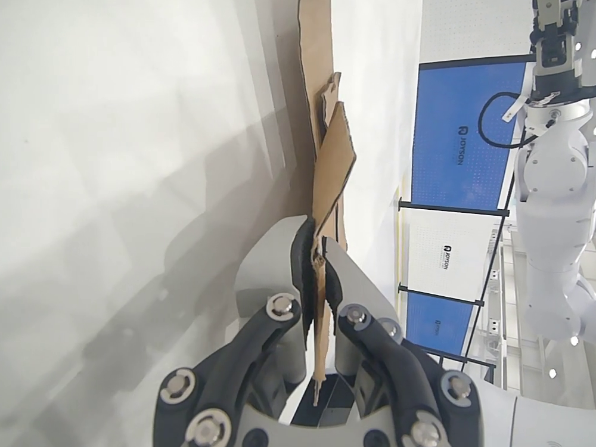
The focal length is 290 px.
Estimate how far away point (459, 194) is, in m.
3.002
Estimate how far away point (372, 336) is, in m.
0.084
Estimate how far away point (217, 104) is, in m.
0.110
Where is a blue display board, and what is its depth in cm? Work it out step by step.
Position in the image: (456, 170)
Opposite edges: (461, 207), (472, 64)
Span in the image = √((472 − 461)² + (207 − 64)²) = 143 px
True span ≈ 135.3 cm
Depth = focal length × true span / span in the image = 290 × 135.3 / 143 = 274.4 cm
